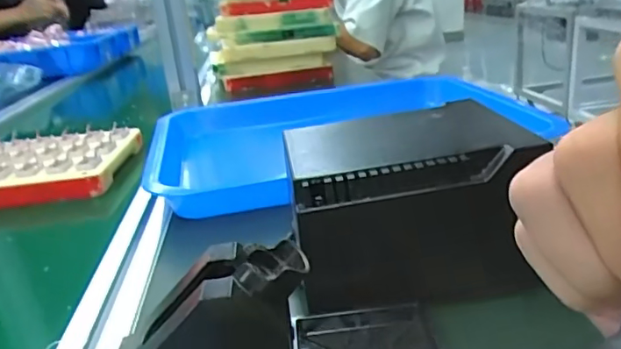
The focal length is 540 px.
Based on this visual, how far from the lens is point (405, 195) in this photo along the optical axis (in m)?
0.286

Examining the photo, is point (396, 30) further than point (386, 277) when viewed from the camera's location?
Yes

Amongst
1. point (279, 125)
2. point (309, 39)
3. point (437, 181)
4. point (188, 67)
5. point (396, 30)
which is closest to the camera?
point (437, 181)

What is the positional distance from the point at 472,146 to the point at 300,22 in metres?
0.698

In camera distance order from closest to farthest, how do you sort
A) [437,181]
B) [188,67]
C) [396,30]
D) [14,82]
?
[437,181]
[188,67]
[14,82]
[396,30]

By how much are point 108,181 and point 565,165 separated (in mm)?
524

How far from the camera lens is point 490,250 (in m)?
0.292

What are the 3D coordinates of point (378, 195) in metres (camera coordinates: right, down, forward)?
(0.036, 0.011, 0.284)

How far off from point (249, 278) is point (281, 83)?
79.3 cm

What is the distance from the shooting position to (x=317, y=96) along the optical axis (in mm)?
700

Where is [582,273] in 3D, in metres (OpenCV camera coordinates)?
(0.072, 0.026, 0.143)

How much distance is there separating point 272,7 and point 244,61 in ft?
0.354

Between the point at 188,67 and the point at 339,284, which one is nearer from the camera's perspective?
the point at 339,284

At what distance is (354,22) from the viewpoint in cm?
139.2

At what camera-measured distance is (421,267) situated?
0.298 meters

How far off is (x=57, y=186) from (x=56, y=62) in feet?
3.099

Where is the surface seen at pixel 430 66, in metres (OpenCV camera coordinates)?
(0.342, -0.310, 1.554)

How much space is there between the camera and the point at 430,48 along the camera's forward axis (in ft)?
5.053

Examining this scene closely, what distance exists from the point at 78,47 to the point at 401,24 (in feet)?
2.808

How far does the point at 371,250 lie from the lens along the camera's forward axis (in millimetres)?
295

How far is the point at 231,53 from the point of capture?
94.0 cm

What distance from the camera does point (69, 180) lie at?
56.1 centimetres

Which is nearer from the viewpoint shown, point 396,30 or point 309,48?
point 309,48
